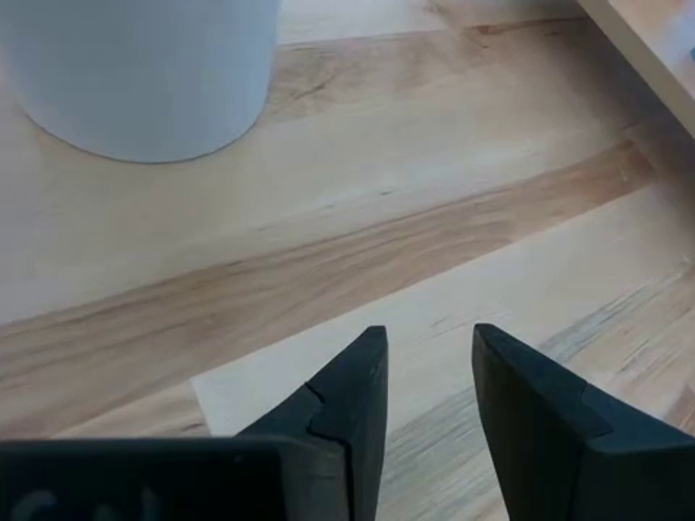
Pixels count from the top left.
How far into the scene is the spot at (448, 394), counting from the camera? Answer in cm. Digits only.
16.1
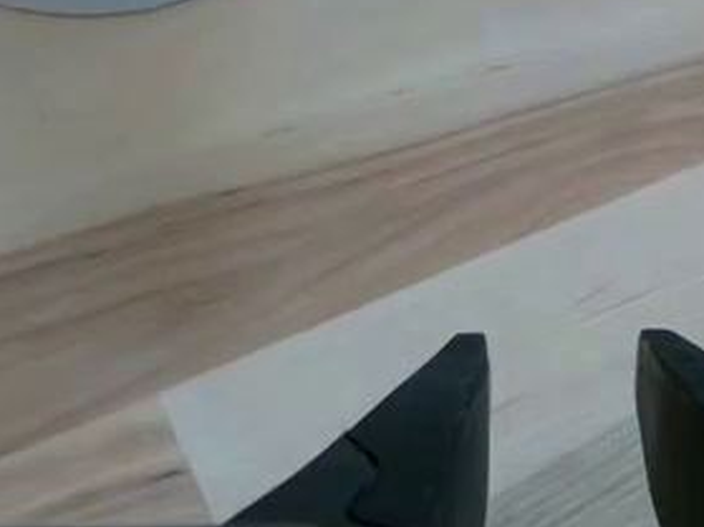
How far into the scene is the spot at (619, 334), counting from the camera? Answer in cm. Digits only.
16.5
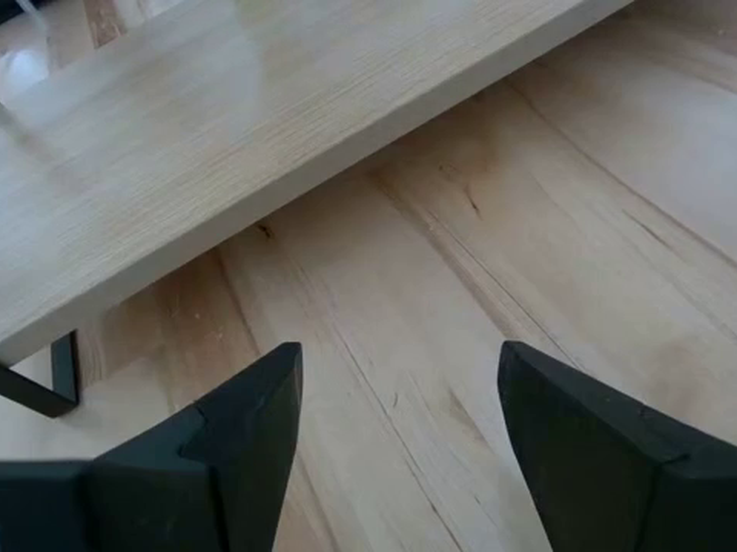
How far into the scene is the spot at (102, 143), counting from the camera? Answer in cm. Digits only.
22.9
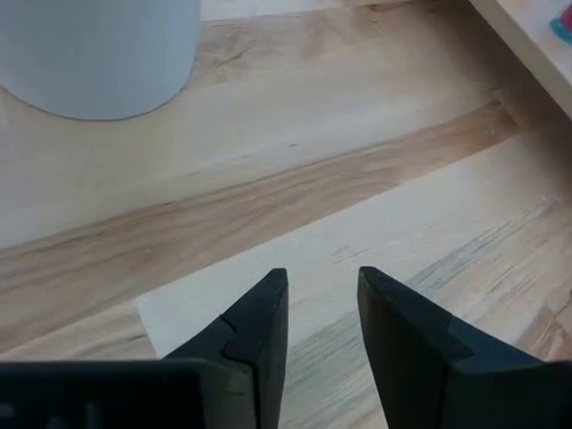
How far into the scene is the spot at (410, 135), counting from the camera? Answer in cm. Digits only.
21.9
